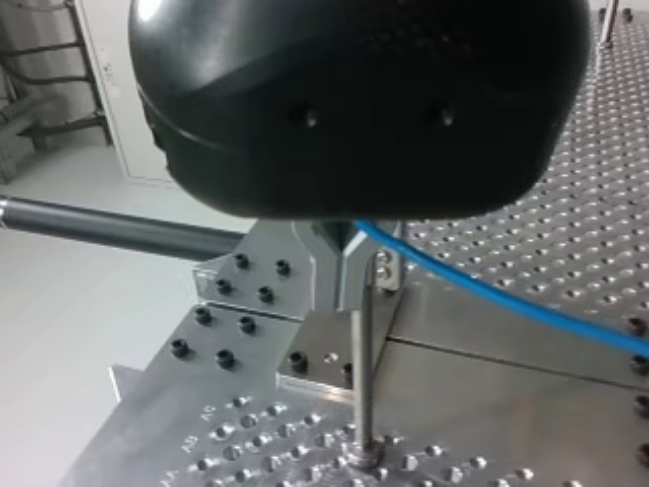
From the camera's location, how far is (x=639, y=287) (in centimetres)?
38.8

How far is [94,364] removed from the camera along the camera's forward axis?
1.323 meters

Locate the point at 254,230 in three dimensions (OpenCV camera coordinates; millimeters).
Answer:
(-52, -10, 456)

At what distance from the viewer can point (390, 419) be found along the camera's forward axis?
30.7cm

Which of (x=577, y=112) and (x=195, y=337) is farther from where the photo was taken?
(x=577, y=112)

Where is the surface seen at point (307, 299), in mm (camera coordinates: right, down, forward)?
(-11, 35, 386)

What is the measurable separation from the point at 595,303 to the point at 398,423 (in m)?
0.152

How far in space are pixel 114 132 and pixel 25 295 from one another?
585 mm

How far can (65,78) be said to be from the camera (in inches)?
80.24

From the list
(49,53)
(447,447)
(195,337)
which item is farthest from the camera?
(49,53)

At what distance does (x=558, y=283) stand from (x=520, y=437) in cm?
12.9

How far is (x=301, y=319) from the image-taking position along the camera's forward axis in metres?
0.371

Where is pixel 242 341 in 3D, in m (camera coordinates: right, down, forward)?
(-0.048, 0.057, 0.355)

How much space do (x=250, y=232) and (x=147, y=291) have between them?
1.140 meters

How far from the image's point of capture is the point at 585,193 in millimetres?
484

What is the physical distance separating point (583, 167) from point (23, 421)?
1.143 metres

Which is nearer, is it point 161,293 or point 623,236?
point 623,236

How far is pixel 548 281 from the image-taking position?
39.7 cm

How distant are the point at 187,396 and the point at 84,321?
1229 mm

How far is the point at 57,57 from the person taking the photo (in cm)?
201.5

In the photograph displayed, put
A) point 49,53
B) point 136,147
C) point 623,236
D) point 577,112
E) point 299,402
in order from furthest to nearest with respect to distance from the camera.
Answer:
point 49,53
point 136,147
point 577,112
point 623,236
point 299,402

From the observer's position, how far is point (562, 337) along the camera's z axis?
0.353m

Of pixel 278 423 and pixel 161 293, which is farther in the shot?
pixel 161 293
